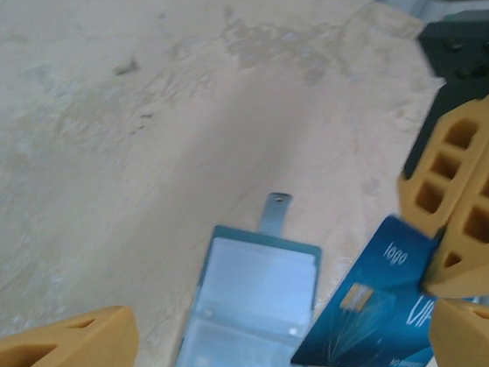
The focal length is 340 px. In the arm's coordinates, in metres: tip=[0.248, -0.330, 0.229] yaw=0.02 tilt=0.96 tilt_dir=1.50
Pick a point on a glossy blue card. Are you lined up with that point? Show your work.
Glossy blue card: at (372, 312)
Going straight down, the gripper lands at: (243, 355)
Offset right in the picture ~ 0.032 m
Offset up in the picture ~ 0.004 m
Picture right, in the arm's axes = (cos(yaw), sin(yaw)) = (cos(0.02), sin(0.02)) = (1.000, 0.020)
Picture up, in the arm's axes = (-sin(yaw), cos(yaw)) = (-0.020, 1.000)
Move = offset right * picture right + offset up * picture up = 0.032 * (1.000, 0.020) + 0.004 * (-0.020, 1.000) = (0.032, 0.005) m
Goal = tip + move = (0.248, -0.330) + (0.032, 0.005) = (0.280, -0.325) m
Distance to move = sqrt(0.032**2 + 0.005**2) = 0.032 m
Lined up (within 0.02 m)? 0.032 >= 0.02, so no
